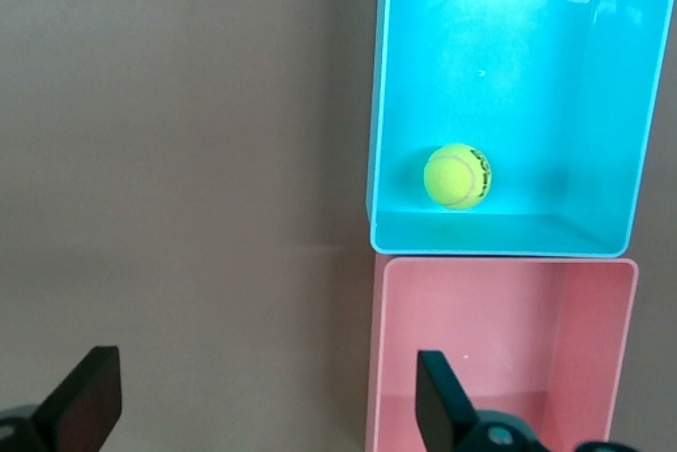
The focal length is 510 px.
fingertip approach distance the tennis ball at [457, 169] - 0.329 m
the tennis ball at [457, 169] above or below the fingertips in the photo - Above
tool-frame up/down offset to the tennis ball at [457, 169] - Up by 0.029 m
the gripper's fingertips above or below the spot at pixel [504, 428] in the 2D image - Above
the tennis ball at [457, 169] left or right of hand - Right
